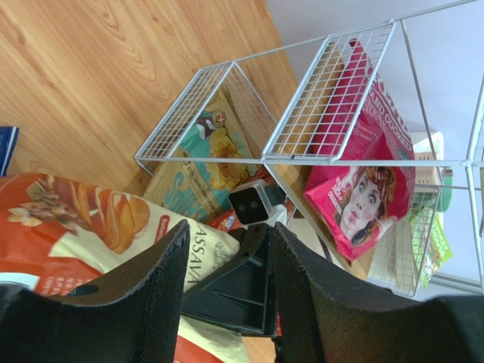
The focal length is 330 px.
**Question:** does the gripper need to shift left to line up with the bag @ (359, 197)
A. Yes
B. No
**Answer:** B

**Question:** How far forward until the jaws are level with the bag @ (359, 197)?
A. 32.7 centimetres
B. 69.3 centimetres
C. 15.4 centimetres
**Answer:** C

